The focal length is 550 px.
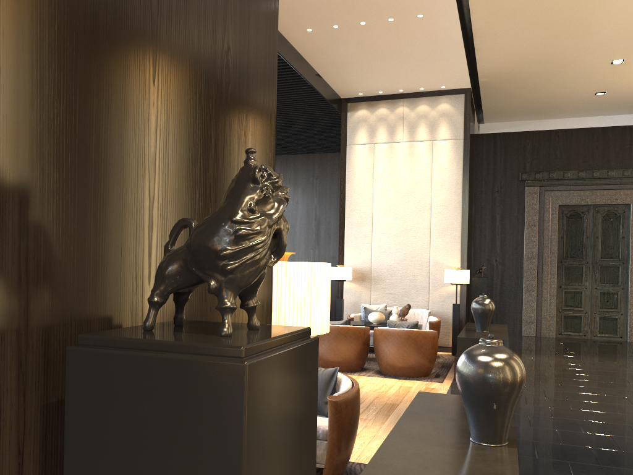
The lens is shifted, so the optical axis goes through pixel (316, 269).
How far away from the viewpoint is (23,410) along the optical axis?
66cm

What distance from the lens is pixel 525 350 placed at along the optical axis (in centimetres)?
902

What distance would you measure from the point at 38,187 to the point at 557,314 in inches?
461

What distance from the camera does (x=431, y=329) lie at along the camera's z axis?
8.02 metres

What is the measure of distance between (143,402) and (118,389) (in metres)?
0.04

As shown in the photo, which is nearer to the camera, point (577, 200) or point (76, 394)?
point (76, 394)

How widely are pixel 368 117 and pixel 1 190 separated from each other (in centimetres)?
896

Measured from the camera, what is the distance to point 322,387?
356 centimetres

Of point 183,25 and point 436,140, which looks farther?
point 436,140

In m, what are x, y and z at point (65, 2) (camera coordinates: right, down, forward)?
(-0.32, -0.34, 0.71)

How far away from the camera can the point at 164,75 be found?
0.92 metres

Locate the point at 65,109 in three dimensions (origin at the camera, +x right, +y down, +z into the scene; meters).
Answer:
(-0.33, -0.21, 0.71)

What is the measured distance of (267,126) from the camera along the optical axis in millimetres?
1312

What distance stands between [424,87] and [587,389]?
5092mm

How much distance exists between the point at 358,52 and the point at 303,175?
5.53 m

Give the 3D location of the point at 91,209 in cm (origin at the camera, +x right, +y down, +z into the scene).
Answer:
(-31, -8, 76)

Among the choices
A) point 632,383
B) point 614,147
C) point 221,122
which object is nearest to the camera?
point 221,122

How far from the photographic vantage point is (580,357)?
27.6 ft

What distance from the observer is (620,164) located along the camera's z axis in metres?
10.6

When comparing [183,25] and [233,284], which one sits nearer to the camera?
[233,284]

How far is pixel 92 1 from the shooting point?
753 mm

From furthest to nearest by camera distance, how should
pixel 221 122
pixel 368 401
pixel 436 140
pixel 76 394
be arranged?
pixel 436 140 → pixel 368 401 → pixel 221 122 → pixel 76 394

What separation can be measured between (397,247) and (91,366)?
27.9ft
